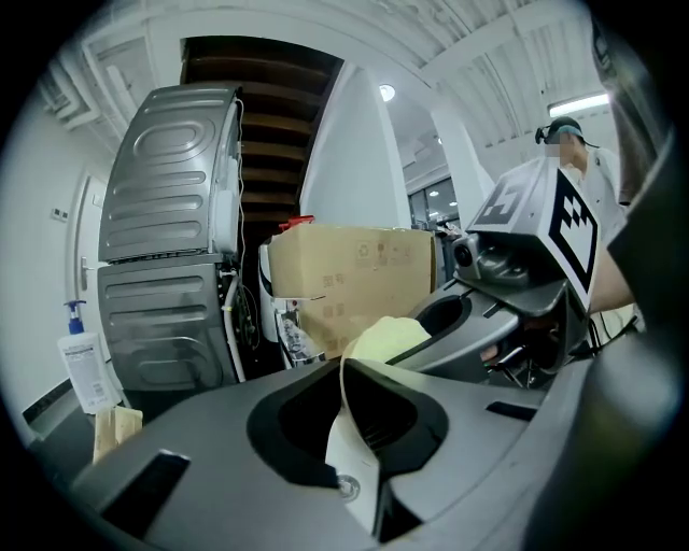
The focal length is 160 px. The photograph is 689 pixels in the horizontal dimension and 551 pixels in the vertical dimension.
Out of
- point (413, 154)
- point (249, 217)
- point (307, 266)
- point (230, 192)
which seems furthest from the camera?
point (413, 154)

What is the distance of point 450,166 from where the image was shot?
3.819ft

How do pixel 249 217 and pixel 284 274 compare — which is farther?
pixel 249 217

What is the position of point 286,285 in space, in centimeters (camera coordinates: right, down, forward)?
(-16.4, 2.9, 44.6)

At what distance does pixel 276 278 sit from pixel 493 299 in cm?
59.2

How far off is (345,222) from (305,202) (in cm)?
108.8

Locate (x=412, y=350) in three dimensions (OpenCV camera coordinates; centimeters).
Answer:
(4.5, 4.9, 9.7)

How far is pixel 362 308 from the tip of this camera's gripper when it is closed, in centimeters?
32.3

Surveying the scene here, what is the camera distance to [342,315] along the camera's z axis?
1.310 feet

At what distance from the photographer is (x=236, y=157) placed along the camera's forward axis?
28.76 inches

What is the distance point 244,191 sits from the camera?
4.904 ft

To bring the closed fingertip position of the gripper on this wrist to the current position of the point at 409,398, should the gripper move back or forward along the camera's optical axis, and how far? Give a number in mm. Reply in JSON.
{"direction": "back", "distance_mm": 59}

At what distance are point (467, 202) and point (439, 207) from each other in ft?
10.58

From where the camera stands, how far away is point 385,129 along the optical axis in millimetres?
766

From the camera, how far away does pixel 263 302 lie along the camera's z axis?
45.79 inches

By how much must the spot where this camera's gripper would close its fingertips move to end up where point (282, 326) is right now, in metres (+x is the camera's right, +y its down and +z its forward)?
(-0.111, 0.032, 0.145)

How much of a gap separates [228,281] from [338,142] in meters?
1.40

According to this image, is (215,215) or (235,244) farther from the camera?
(235,244)

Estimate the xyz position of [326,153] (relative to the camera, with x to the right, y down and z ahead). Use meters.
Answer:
(-0.175, -1.205, 1.373)

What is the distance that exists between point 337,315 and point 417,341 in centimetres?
30.1

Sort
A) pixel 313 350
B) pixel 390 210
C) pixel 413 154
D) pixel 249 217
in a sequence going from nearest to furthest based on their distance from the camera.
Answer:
pixel 313 350 < pixel 390 210 < pixel 249 217 < pixel 413 154

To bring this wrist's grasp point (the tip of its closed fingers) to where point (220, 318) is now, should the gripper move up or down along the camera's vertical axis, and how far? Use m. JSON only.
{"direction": "down", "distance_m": 0.085}

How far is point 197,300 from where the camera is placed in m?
0.41

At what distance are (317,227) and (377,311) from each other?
0.933 feet

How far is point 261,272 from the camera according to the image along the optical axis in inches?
47.25

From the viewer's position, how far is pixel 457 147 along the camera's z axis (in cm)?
106.5

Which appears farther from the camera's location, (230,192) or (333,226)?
(230,192)
